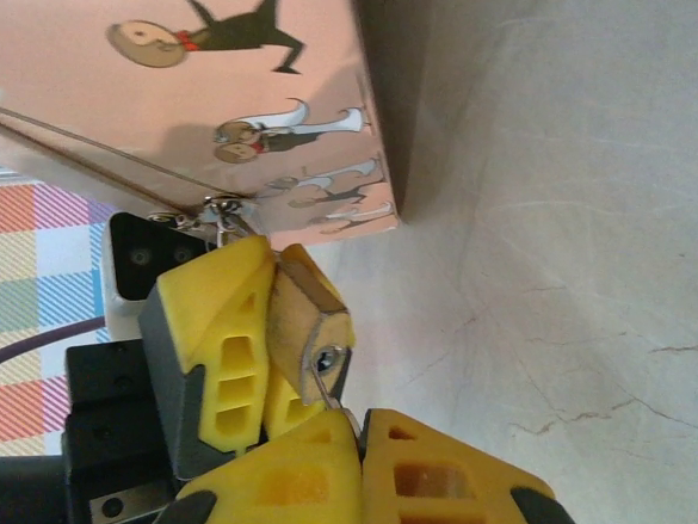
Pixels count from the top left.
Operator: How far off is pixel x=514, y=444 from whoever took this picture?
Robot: 183 mm
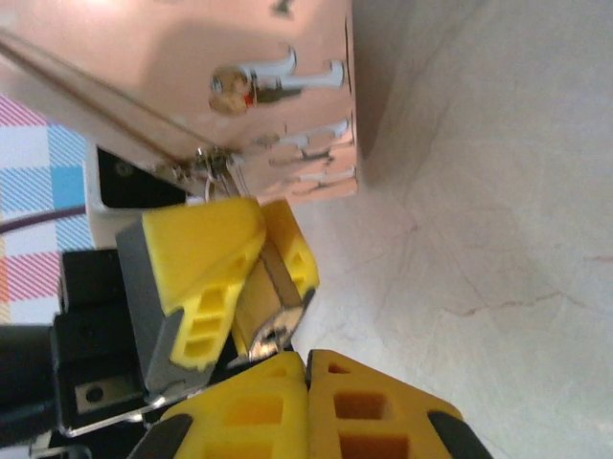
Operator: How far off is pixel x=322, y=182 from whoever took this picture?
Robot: 192 mm
